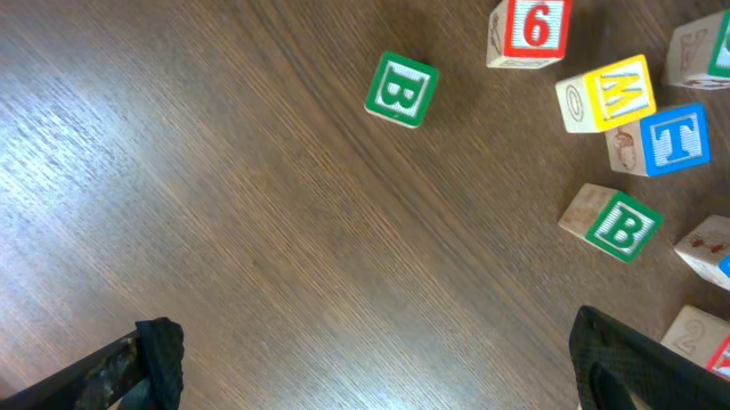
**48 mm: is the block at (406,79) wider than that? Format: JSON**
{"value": false}

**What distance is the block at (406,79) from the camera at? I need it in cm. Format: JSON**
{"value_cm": 18.5}

